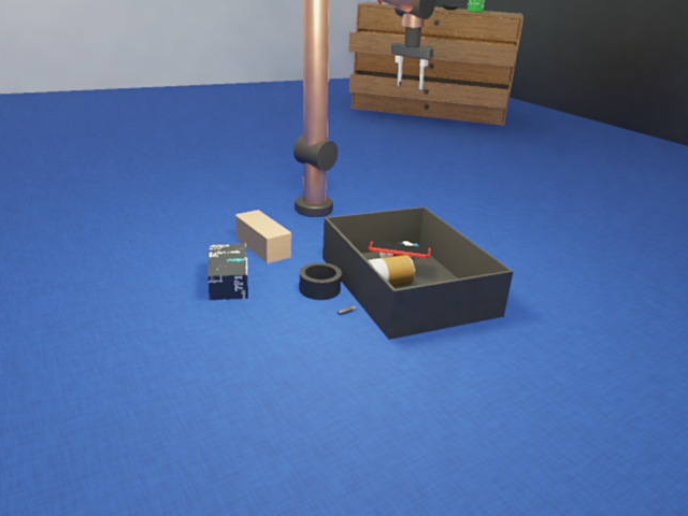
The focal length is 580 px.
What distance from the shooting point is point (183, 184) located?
2012 mm

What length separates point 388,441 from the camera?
3.185ft

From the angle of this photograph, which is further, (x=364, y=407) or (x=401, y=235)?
(x=401, y=235)

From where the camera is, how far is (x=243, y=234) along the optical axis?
160.0cm

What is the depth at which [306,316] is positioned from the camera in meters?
1.301

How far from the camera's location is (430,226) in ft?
5.222

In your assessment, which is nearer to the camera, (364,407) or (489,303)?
(364,407)

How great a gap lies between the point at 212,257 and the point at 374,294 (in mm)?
407

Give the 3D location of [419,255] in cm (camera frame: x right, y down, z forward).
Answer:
(18.8, -0.7, 143.6)

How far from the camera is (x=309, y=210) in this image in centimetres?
180.1

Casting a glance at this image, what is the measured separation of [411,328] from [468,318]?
14.6 cm

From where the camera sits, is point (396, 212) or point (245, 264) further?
point (396, 212)

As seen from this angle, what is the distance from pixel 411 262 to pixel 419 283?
0.258 feet

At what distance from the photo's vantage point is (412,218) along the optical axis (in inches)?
63.52

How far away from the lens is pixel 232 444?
946 millimetres

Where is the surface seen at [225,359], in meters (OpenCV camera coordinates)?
(-0.233, 0.200, 1.146)

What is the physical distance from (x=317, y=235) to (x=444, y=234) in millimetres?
378
